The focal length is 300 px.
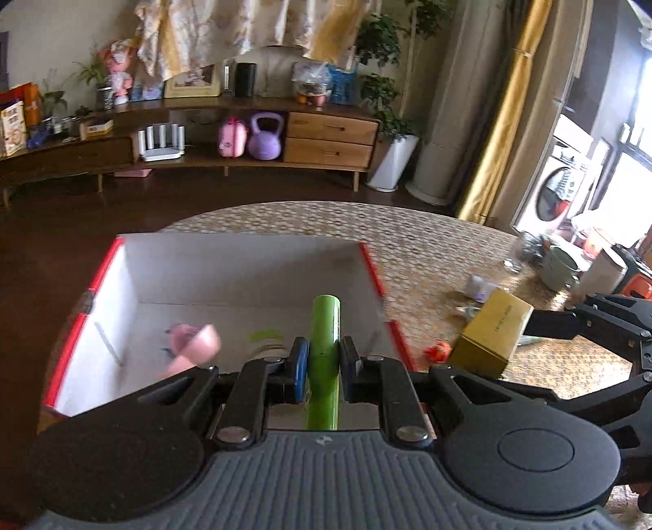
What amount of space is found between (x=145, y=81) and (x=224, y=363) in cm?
176.4

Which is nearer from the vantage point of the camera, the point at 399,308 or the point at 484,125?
the point at 399,308

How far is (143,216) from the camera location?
4.333ft

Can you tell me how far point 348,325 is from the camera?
36.8 cm

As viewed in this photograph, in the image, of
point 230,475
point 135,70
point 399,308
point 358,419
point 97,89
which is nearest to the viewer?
point 230,475

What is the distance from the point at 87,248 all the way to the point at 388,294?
1349 millimetres

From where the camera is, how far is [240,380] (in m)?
0.091

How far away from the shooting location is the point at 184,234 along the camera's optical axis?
0.298 metres

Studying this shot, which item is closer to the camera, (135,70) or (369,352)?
(369,352)

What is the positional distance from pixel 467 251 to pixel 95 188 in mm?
1938

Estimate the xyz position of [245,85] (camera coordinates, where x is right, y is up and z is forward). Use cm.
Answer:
(-43.7, 105.5, 146.0)

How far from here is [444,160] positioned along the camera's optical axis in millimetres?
1720

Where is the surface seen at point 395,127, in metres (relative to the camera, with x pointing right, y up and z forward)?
(0.414, 0.819, 1.576)

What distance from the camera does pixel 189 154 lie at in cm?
153.8

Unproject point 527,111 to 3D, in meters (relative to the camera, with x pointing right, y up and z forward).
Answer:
(1.205, 0.941, 1.308)

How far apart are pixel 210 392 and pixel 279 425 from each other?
21.3cm

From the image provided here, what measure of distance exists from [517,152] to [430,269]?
1549 millimetres

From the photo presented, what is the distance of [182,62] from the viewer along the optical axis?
1.258 metres

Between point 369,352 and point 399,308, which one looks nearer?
point 369,352

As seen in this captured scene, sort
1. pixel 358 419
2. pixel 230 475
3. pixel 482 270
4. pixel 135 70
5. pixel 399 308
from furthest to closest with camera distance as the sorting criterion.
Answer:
pixel 135 70
pixel 482 270
pixel 399 308
pixel 358 419
pixel 230 475

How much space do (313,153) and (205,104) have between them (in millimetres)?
662

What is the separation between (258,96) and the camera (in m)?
1.570

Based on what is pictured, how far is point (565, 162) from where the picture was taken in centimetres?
156.7
